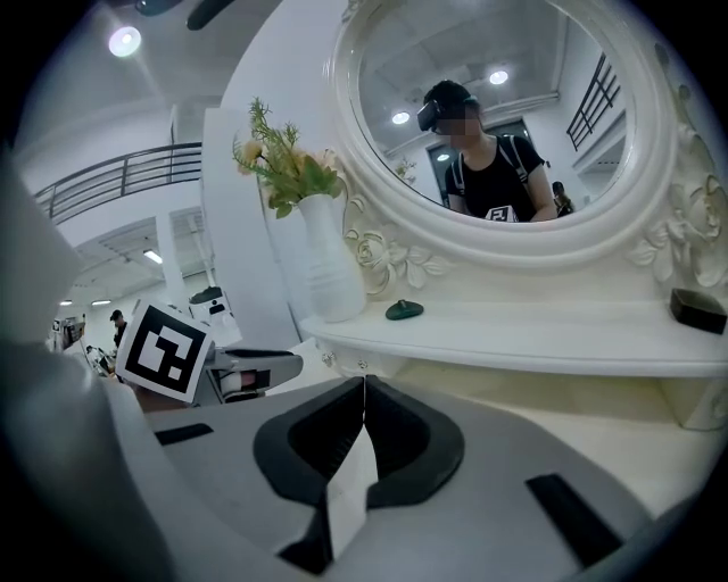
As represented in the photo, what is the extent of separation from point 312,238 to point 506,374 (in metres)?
0.334

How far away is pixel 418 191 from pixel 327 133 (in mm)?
236

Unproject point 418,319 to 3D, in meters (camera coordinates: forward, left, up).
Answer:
(0.212, -0.067, -0.035)

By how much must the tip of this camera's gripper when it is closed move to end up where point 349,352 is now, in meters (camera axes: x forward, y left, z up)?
(0.130, 0.015, -0.033)

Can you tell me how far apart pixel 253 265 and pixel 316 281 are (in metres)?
0.562

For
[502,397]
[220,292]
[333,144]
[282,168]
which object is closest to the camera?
[502,397]

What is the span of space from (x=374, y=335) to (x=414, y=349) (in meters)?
0.058

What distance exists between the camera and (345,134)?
240 mm

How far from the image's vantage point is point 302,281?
0.599 m

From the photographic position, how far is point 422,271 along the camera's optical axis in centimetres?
25.0

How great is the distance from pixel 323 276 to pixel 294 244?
393 millimetres

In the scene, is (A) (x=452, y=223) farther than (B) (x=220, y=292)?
No

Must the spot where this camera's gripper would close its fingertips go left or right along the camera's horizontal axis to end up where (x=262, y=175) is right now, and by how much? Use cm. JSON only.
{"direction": "left", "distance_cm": 14.4}

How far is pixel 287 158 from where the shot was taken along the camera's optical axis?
0.190 m

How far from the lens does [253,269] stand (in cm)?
64.1

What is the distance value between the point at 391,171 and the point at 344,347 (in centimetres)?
27.4

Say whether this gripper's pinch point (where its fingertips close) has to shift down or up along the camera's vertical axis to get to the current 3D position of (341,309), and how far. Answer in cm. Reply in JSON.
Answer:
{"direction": "up", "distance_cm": 2.7}

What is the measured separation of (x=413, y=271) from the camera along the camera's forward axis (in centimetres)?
26.0

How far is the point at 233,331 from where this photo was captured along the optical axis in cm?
70.7

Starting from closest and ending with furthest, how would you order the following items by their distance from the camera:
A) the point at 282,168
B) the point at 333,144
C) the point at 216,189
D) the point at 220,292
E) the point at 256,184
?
the point at 282,168, the point at 333,144, the point at 216,189, the point at 256,184, the point at 220,292

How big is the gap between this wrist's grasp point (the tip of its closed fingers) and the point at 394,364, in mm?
139

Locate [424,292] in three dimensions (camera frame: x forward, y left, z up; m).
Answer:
(0.258, -0.093, -0.001)

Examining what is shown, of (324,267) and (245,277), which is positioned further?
(245,277)

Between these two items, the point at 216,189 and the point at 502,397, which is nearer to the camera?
the point at 502,397

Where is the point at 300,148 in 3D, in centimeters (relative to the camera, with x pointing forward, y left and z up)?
(19.4, 9.1, 20.4)

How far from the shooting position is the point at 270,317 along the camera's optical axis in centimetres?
68.8

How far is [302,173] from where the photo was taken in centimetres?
21.0
